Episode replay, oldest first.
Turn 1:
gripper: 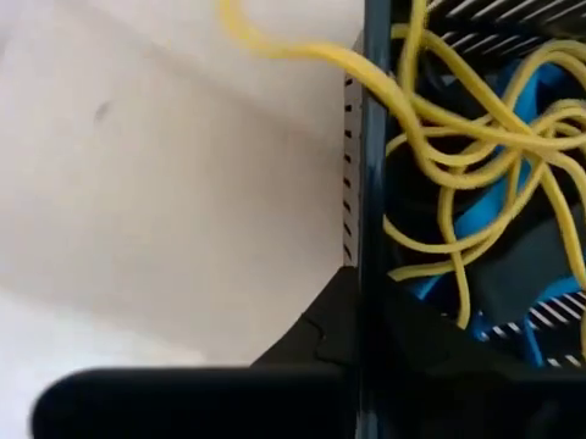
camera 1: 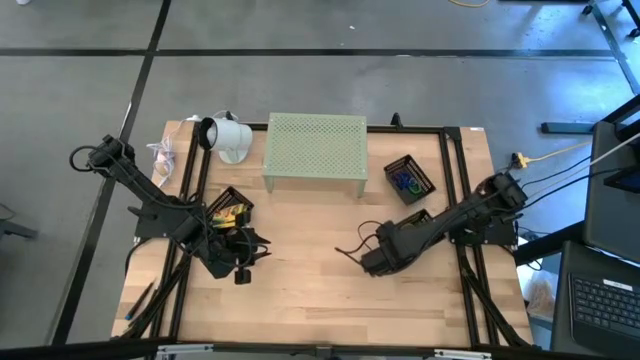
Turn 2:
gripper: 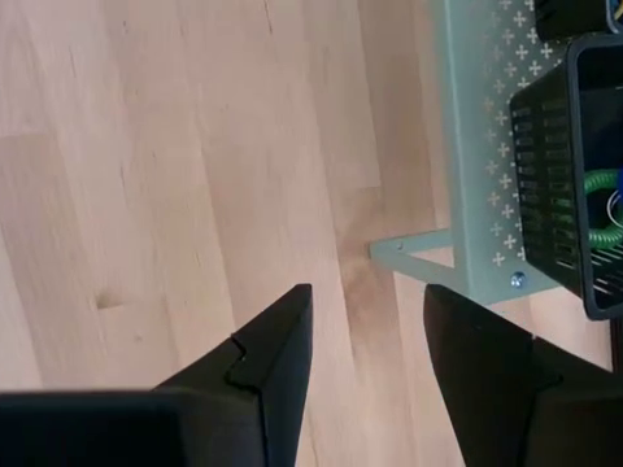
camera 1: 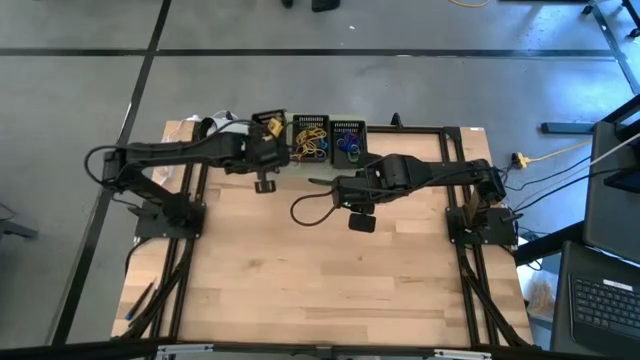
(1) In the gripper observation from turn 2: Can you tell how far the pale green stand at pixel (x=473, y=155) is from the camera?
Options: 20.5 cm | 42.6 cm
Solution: 20.5 cm
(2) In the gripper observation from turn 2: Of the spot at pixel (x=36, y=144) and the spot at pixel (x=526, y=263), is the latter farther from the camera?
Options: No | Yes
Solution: No
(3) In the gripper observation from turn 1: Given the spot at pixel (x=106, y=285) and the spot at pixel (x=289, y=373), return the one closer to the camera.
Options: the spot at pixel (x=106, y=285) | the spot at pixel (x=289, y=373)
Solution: the spot at pixel (x=289, y=373)
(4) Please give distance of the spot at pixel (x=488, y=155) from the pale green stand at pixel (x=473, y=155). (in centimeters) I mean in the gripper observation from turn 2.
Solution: 0.9 cm
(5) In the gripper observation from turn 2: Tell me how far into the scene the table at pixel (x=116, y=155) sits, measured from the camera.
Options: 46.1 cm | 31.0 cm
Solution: 31.0 cm
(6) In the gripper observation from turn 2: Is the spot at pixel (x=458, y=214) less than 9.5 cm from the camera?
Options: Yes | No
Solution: No
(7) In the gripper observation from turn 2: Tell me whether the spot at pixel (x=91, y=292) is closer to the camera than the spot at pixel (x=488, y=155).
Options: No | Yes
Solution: No
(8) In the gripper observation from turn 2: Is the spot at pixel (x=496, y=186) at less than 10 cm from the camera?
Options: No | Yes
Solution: No
